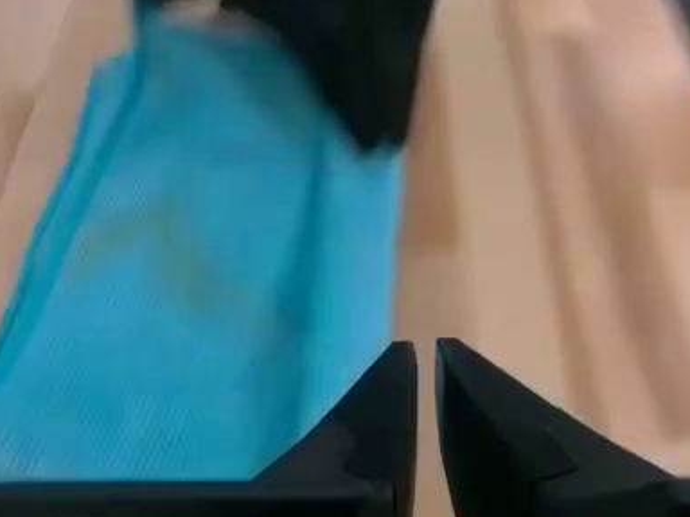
Quick one: the point at column 615, row 288 nearer the lens than the point at column 493, row 117? Yes or no?
Answer: yes
Quick one: the point at column 274, row 368 nearer the lens than the point at column 541, row 6? Yes or no?
Answer: yes
Quick one: the point at column 92, row 388 nearer the lens than the point at column 520, row 415? Yes or no?
Answer: no
Estimate the distance between the camera and the point at column 622, row 397. Use millimetres.
Answer: around 204mm
